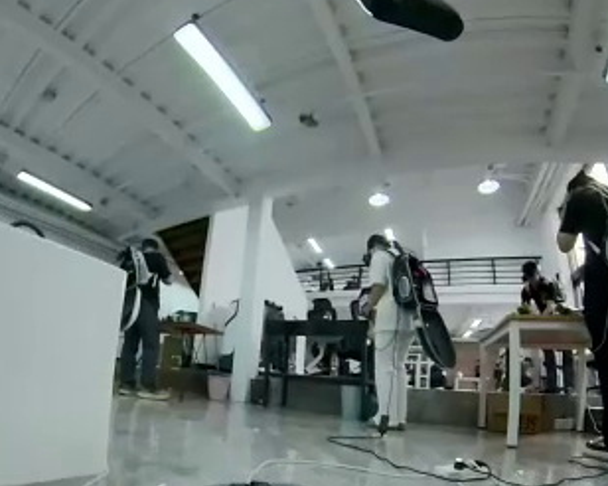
In this picture, how far from the camera is point [395, 119]?
333 cm
how far away is point [370, 405] from the camera in this shot
229 cm
Estimate the camera's range to point [372, 402].
230 cm
I'd like to know how much farther point [44, 174] is than point [510, 324] from where the camera is.
171 cm
Estimate how far point [44, 174] lies from point [395, 119] in the physical scene.
446 cm
